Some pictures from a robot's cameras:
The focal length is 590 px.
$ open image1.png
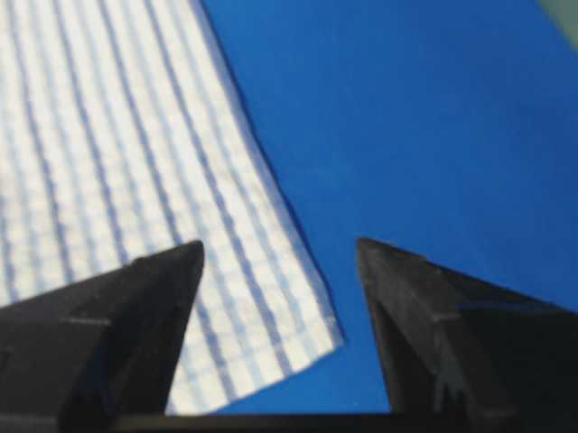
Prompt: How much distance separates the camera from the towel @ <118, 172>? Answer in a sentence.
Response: Looking through the camera, the towel @ <118, 172> is about 31.1 cm away.

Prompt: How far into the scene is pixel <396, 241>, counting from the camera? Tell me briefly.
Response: The distance between the lens and pixel <396, 241> is 29.3 cm.

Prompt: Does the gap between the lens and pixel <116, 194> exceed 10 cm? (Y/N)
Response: Y

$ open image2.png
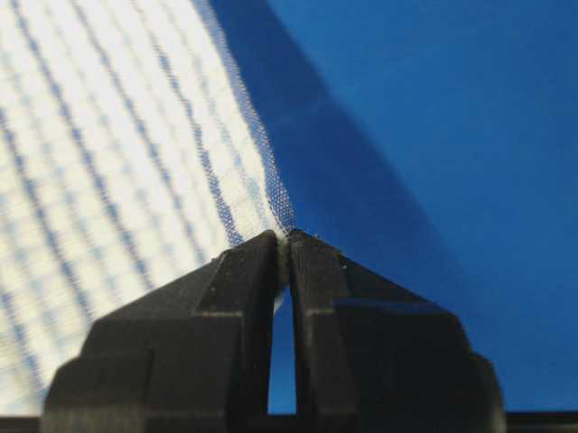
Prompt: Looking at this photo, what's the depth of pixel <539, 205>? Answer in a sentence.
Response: Relative to the camera, pixel <539, 205> sits at a depth of 23.6 cm.

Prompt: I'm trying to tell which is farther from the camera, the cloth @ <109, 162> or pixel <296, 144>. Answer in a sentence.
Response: Between the cloth @ <109, 162> and pixel <296, 144>, the one lying at greater depth is pixel <296, 144>.

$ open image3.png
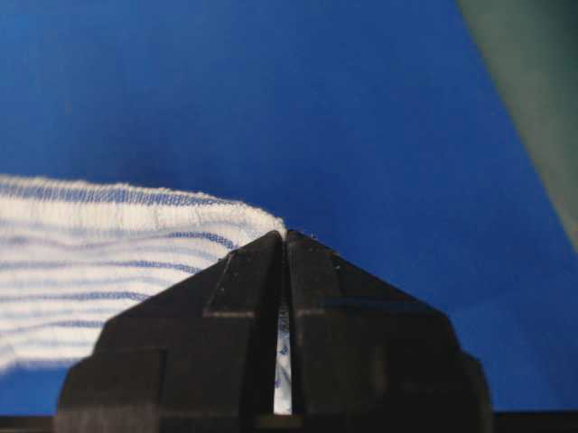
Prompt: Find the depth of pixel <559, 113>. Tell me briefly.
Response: The image puts pixel <559, 113> at a depth of 36.2 cm.

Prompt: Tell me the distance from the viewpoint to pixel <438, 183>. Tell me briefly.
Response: From the lens, pixel <438, 183> is about 35.0 cm away.

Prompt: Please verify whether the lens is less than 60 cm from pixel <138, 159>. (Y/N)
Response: Y

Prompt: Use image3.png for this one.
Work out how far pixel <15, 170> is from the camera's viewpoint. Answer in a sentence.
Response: The distance between the camera and pixel <15, 170> comes out to 33.2 cm.

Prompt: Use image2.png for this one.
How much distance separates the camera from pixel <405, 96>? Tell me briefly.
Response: Measured from the camera, pixel <405, 96> is 25.5 cm away.

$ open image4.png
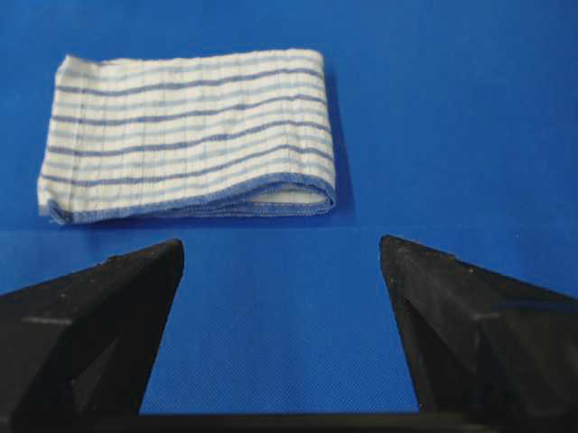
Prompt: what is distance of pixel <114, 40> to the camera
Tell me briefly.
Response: Measured from the camera, pixel <114, 40> is 44.6 cm away.

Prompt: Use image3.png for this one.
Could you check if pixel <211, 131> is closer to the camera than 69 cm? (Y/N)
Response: Y

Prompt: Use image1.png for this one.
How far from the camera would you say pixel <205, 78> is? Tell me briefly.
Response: The camera is separated from pixel <205, 78> by 33.9 cm.

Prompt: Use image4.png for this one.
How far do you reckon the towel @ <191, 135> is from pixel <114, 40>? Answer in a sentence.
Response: The vector from the towel @ <191, 135> to pixel <114, 40> has a length of 13.2 cm.

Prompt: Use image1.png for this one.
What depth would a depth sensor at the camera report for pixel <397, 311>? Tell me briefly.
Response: The camera is separated from pixel <397, 311> by 11.6 cm.

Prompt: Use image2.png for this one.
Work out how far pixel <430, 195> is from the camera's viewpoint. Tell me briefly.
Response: The distance from the camera to pixel <430, 195> is 23.9 cm.

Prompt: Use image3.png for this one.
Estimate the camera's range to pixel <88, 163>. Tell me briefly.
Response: The distance between the lens and pixel <88, 163> is 33.8 cm.

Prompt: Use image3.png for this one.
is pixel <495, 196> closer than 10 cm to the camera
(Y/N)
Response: N

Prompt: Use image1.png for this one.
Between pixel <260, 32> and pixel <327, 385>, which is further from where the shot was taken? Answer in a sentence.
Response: Of the two, pixel <327, 385> and pixel <260, 32>, the farther is pixel <260, 32>.

